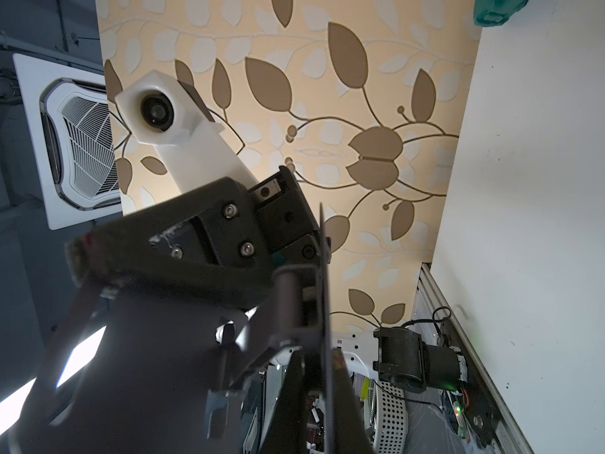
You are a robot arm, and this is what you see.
Estimate how far from the lens the surface at 571,111 is. (Unit: mm) Roughly is fine. 254
What's the spatial distance between the surface at 298,409 and the surface at 454,394? (Unit: mm) Roughly is fine. 481
Could you check which is nearer to the camera, the surface at 454,394 or the surface at 267,54? surface at 454,394
What distance separates the surface at 405,367 from the camera? (Unit: mm) Roughly is fine. 407
Would you say the surface at 148,84 lies more than 80 millimetres from where the camera is? Yes
Distance from the surface at 267,54 to the surface at 571,111? (Unit: mm) Roughly is fine. 606
Is it the surface at 298,409 or the surface at 394,431 that's closer to the camera? surface at 298,409
How distant is the surface at 394,431 from the surface at 405,367? (Unit: mm) Roughly is fine. 410
